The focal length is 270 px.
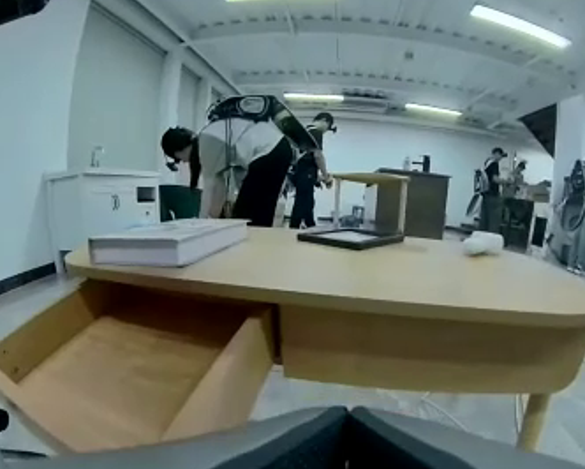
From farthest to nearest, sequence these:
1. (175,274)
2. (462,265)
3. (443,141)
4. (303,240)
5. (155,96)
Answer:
1. (443,141)
2. (155,96)
3. (303,240)
4. (462,265)
5. (175,274)

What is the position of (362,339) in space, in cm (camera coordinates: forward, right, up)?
(27.4, 7.5, -11.7)

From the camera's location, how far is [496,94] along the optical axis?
394.3 cm

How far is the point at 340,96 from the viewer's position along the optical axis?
5090 millimetres

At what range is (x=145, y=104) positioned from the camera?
3.241 metres

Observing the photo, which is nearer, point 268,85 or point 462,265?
point 462,265

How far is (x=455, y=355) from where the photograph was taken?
0.242 m

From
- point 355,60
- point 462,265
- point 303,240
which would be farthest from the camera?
point 355,60

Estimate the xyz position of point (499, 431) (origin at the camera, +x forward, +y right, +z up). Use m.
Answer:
(0.433, 0.515, -0.501)

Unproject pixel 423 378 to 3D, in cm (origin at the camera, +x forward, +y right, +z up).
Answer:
(25.7, 15.0, -16.8)

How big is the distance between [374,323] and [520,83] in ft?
17.784

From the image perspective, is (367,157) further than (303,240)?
Yes

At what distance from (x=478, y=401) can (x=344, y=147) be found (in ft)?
17.474

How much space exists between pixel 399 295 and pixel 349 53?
4723 mm

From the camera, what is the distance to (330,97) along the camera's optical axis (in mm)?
5112

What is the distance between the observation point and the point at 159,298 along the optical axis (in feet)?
1.569

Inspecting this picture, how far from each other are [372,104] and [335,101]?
0.744 m

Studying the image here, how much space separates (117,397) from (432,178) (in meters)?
1.749

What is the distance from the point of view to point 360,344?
0.903 feet

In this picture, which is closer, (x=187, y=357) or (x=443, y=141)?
(x=187, y=357)

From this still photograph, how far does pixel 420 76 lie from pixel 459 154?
72.15 inches

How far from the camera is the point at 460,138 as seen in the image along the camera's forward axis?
483.0cm

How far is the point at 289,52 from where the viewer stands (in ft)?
13.194
